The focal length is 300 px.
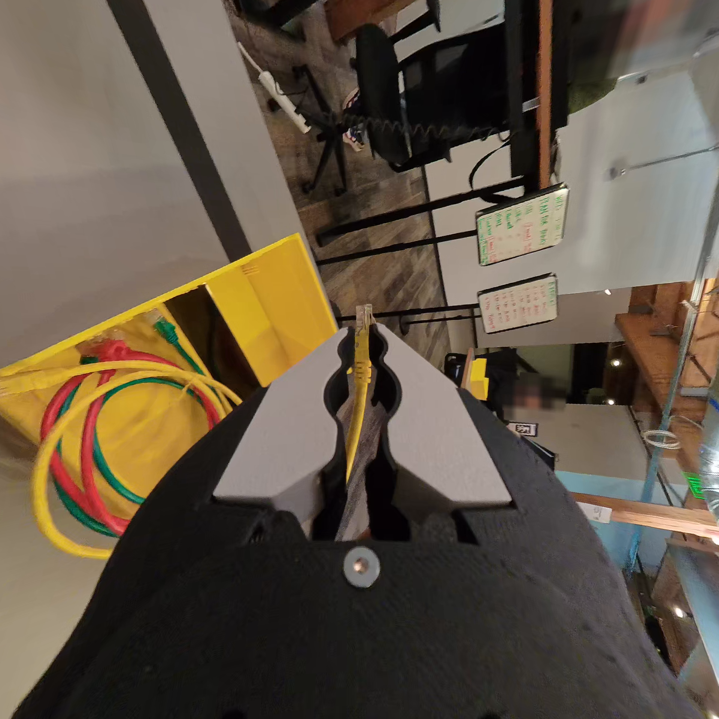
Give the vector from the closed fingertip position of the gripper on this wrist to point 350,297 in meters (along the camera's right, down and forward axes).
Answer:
(-0.065, -0.442, 2.056)

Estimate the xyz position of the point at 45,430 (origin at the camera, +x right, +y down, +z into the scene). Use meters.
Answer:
(-0.204, 0.046, 0.196)

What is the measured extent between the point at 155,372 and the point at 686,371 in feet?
20.03

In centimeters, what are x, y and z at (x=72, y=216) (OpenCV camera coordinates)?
(-24.9, -12.4, 26.1)

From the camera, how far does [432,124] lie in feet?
5.44

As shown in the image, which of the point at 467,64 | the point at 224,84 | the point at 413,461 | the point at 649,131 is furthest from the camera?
the point at 649,131

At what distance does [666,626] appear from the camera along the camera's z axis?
4929 mm

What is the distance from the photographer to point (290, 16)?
1.50 meters

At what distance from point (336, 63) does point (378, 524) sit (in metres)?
2.84

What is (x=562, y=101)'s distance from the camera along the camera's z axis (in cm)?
109.8

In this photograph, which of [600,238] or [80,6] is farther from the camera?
[600,238]

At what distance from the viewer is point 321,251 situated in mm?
1897

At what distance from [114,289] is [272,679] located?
0.35 m

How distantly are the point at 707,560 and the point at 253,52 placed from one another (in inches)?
218.10

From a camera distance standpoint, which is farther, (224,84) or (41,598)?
(224,84)

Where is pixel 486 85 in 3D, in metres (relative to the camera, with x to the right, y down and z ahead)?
(0.636, -1.374, 1.513)

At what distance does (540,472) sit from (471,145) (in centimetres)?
449.5

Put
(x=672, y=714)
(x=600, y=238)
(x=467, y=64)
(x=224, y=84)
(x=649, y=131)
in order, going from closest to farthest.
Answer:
(x=672, y=714)
(x=224, y=84)
(x=467, y=64)
(x=649, y=131)
(x=600, y=238)

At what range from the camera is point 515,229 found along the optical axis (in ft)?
3.96

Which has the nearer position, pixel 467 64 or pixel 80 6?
pixel 80 6

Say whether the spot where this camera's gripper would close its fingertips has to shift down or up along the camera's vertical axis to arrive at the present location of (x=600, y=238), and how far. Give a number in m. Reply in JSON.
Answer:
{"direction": "up", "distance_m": 1.444}

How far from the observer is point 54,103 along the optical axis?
0.832 ft

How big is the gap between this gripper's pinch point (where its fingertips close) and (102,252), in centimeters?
28.3

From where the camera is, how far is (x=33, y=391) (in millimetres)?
205

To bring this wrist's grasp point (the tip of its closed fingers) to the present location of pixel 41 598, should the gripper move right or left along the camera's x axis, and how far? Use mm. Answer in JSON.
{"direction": "left", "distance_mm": 249}

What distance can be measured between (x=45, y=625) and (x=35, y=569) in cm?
4.7

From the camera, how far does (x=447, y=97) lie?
1.59 m
